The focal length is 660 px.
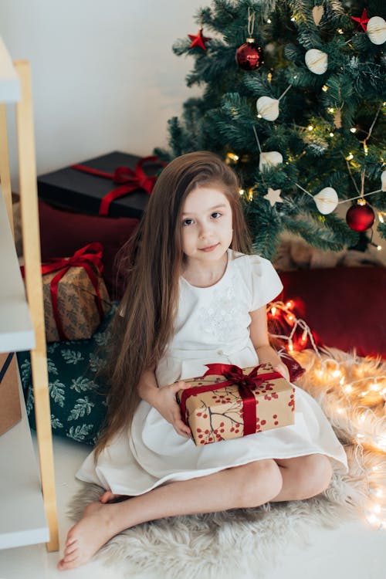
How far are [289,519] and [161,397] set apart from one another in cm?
32

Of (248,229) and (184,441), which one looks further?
(248,229)

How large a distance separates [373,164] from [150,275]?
530 mm

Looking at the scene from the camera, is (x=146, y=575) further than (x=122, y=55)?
No

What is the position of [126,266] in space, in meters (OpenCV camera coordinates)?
(-0.14, -0.05, 1.45)

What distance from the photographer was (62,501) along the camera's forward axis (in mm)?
1227

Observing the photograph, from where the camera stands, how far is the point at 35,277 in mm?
899

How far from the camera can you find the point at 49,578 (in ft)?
3.51

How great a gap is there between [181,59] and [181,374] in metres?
1.12

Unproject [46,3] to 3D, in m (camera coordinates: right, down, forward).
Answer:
(-0.40, -0.79, 1.83)

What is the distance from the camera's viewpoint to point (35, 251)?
2.93ft

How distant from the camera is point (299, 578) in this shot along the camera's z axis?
1.08 meters

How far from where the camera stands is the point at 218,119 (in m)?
1.50

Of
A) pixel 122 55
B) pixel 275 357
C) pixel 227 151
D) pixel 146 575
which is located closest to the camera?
pixel 146 575

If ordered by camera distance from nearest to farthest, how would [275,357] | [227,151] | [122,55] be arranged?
[275,357]
[227,151]
[122,55]

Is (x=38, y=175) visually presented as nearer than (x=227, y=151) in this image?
No

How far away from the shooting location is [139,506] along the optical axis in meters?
1.15

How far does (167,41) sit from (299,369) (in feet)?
3.57

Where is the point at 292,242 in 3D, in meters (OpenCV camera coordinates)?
(0.28, -0.13, 1.88)

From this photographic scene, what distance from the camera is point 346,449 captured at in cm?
135

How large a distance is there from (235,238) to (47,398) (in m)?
0.58

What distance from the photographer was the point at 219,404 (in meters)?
1.09

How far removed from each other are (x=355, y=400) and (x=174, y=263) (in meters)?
0.53
